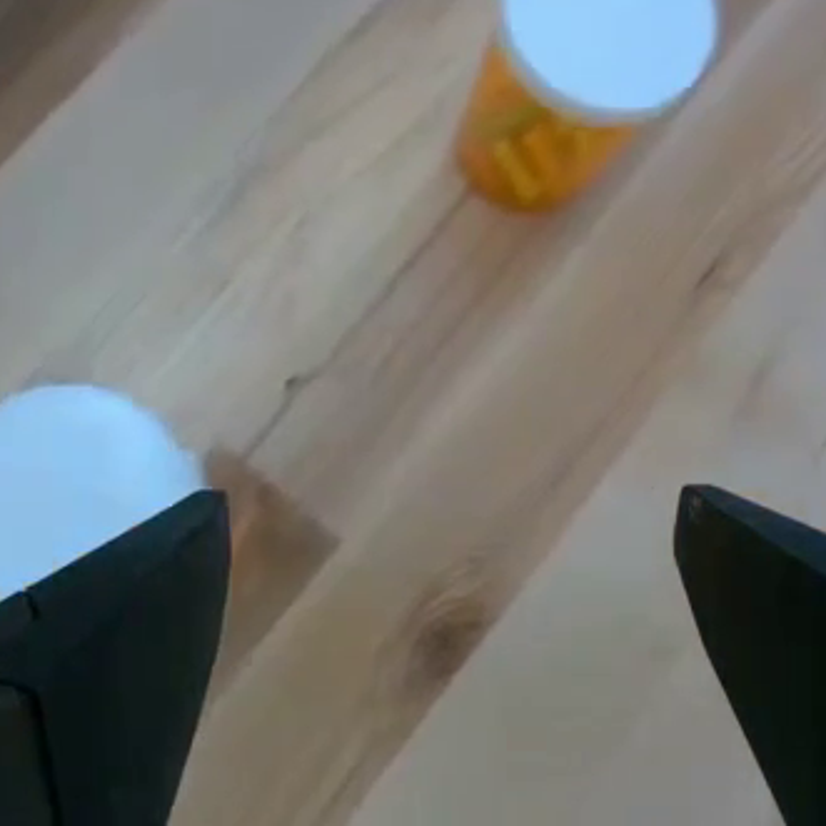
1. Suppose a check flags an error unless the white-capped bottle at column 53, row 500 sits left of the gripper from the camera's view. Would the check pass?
Yes
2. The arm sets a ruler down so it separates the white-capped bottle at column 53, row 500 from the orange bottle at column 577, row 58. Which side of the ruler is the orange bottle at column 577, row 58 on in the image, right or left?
Right
